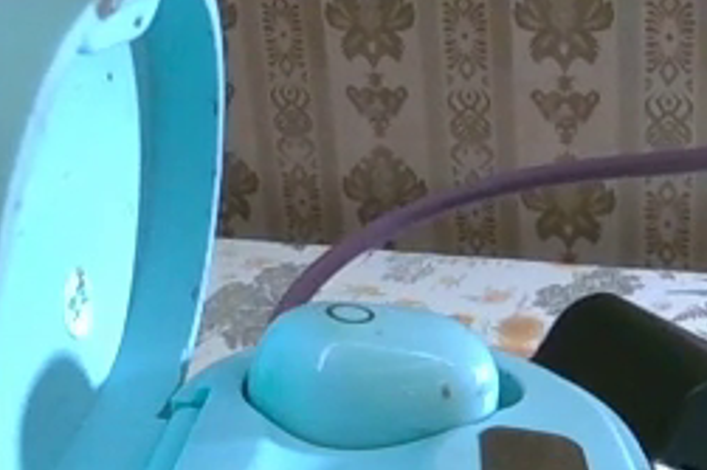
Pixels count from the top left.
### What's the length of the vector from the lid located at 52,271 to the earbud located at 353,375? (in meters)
0.024

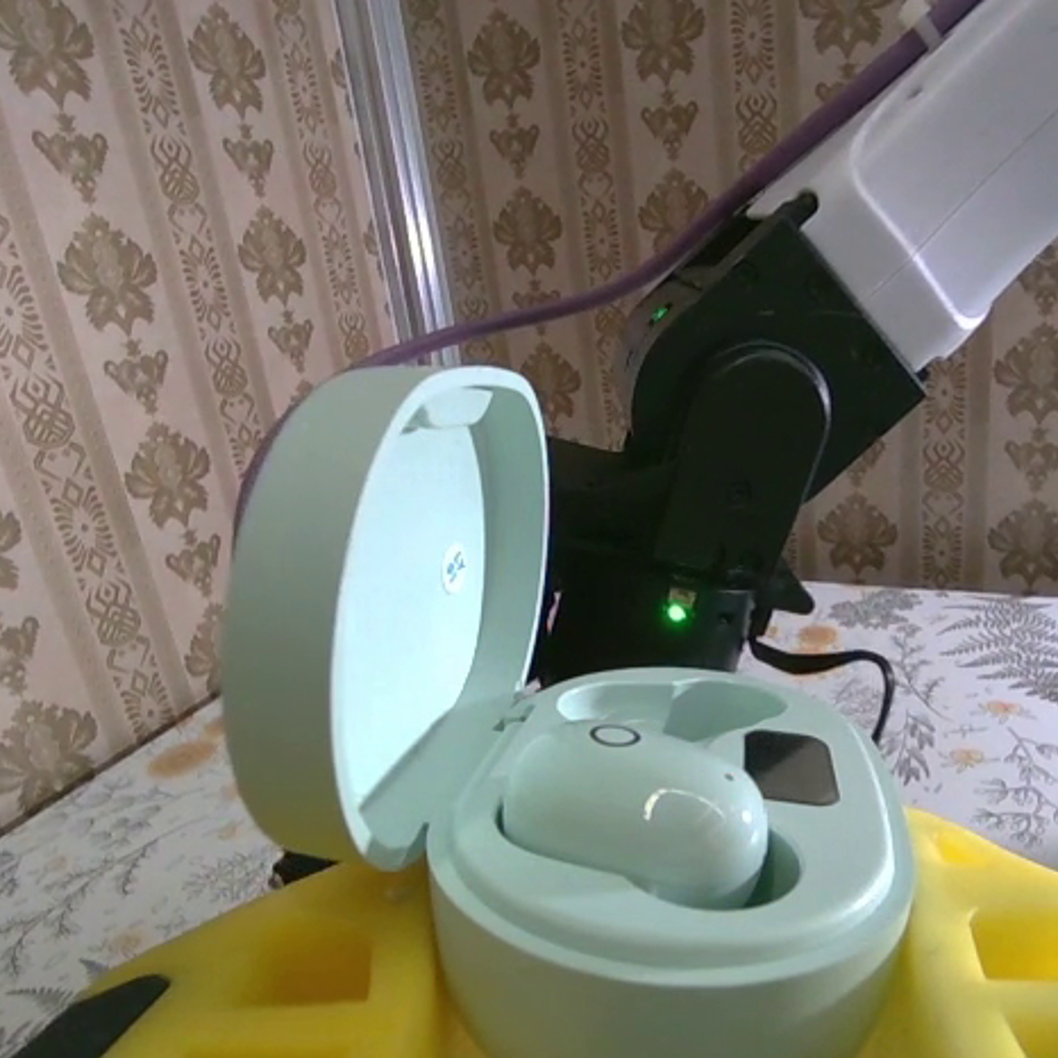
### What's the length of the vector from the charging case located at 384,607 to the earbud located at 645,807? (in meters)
0.031

